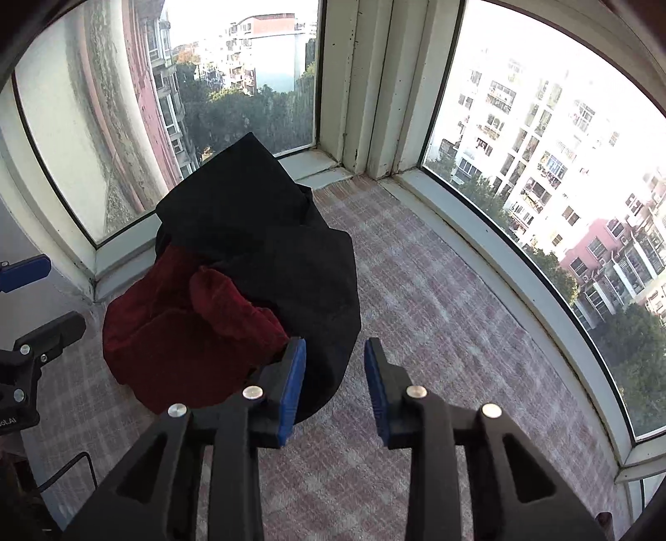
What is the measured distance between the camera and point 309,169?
1.091 ft

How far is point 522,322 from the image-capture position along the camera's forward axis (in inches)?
9.45

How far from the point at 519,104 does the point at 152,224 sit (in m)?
0.448

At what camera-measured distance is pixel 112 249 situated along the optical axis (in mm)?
230

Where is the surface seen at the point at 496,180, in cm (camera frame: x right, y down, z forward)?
(20.9, -12.7, 25.9)

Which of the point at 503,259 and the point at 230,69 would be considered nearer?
the point at 230,69

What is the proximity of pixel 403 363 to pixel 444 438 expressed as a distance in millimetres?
169

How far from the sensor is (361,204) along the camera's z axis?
321mm

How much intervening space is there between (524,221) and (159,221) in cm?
45.0

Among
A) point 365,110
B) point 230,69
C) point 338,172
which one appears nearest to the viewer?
point 230,69

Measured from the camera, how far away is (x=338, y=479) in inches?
6.31

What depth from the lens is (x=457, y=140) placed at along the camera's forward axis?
275 millimetres

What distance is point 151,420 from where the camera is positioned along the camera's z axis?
0.169m

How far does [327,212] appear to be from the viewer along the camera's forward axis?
0.310m

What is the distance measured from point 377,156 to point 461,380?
11.44 inches

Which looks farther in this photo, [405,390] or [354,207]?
[354,207]

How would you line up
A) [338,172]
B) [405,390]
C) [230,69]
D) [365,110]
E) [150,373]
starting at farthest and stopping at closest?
[338,172]
[365,110]
[230,69]
[150,373]
[405,390]

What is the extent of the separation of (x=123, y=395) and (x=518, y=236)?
0.490 metres

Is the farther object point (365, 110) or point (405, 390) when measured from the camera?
point (365, 110)

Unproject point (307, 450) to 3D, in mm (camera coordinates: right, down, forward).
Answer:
(-19, 136, 174)

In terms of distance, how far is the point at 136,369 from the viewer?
15.0 centimetres

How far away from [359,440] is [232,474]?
0.166 m

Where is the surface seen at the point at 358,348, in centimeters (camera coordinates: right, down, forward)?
(2.4, 6.0, 22.2)
